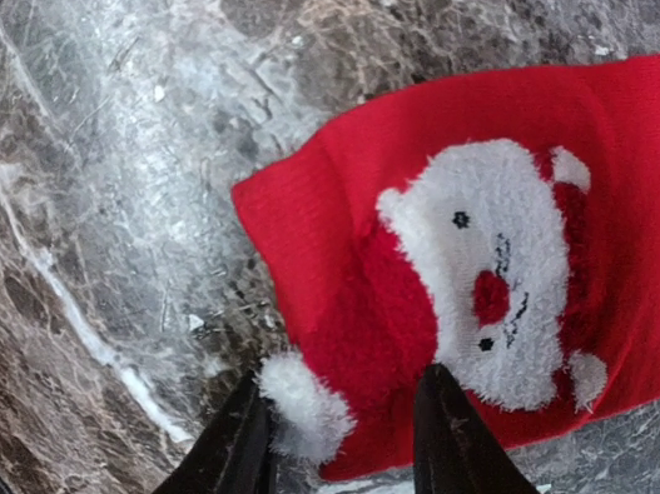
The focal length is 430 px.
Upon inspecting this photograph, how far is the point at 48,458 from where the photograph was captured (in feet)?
0.328

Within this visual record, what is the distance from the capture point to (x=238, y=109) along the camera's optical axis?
0.076m

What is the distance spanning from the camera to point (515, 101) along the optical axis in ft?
0.232

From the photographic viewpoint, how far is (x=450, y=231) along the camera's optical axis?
0.079 m

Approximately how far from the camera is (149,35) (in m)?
0.071

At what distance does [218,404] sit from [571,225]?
0.286 ft

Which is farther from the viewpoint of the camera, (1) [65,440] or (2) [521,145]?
(1) [65,440]

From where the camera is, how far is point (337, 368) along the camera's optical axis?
79 mm

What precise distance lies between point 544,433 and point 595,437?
4.0cm

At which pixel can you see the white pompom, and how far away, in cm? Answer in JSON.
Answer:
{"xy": [303, 407], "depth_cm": 7.9}

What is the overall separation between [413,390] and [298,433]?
2.5 centimetres

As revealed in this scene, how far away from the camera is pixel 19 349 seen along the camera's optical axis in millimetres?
89

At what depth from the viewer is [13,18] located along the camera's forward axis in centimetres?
6.7

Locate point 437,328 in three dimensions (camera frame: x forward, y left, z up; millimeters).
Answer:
(82, -21, -16)

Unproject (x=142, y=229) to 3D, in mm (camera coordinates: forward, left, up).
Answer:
(82, 38, 3)

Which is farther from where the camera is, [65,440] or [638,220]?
[65,440]
